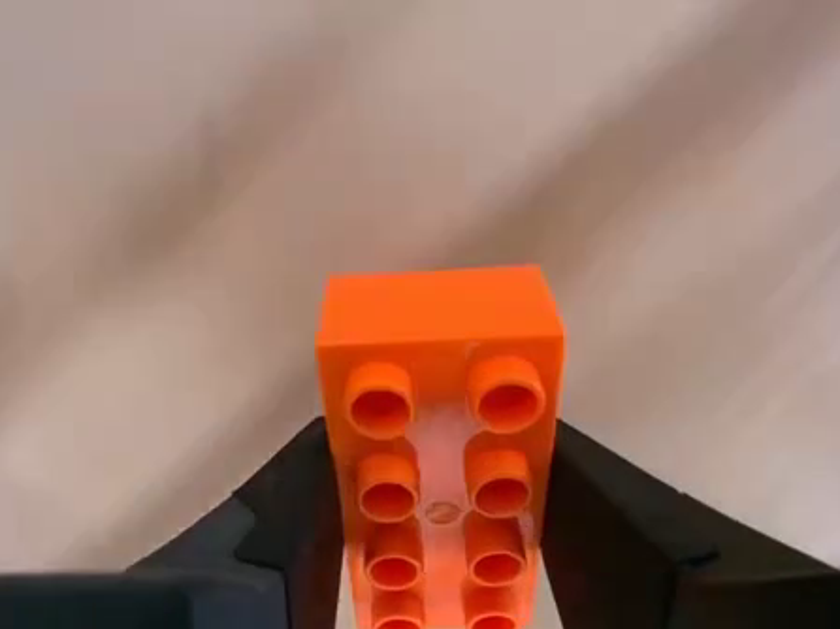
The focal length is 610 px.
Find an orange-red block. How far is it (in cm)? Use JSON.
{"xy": [439, 341], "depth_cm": 7.6}
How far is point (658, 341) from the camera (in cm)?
14.2
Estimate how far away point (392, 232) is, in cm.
12.4
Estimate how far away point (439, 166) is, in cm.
12.0
